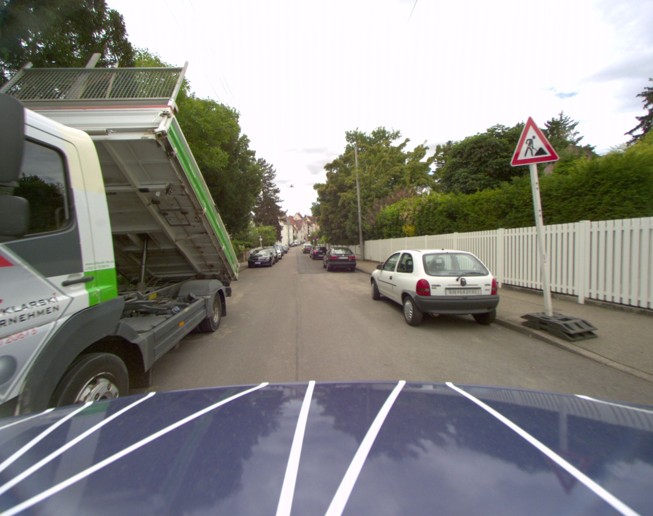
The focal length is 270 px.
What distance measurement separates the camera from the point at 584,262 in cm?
560

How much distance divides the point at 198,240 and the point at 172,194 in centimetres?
120

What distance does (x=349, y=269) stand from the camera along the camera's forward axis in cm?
1598

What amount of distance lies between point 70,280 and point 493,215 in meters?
10.2

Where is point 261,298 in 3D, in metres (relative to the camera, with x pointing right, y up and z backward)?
(-2.19, -1.32, -8.78)

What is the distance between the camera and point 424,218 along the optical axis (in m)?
11.9

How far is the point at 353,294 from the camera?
919 centimetres

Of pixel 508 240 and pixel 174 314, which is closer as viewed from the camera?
pixel 174 314

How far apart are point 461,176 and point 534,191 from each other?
6457 mm

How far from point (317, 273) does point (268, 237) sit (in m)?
37.7

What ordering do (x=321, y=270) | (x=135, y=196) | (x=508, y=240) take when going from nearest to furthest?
(x=135, y=196)
(x=508, y=240)
(x=321, y=270)

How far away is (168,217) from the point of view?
4040 millimetres

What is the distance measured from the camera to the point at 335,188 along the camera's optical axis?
25.6 metres

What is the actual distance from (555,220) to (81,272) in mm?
8759

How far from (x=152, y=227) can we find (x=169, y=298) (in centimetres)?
134

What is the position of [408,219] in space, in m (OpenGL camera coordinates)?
(4.12, 1.97, -13.84)

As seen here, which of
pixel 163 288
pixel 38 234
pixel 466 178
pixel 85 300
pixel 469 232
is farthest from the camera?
pixel 466 178

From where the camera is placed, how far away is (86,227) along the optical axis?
1978 millimetres

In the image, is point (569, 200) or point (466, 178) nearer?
point (569, 200)

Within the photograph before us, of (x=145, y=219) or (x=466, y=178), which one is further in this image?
(x=466, y=178)

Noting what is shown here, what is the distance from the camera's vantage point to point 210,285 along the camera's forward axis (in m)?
5.73

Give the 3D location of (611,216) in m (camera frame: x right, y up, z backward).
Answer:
(5.66, 0.84, -5.61)

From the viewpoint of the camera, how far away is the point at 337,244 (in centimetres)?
3975
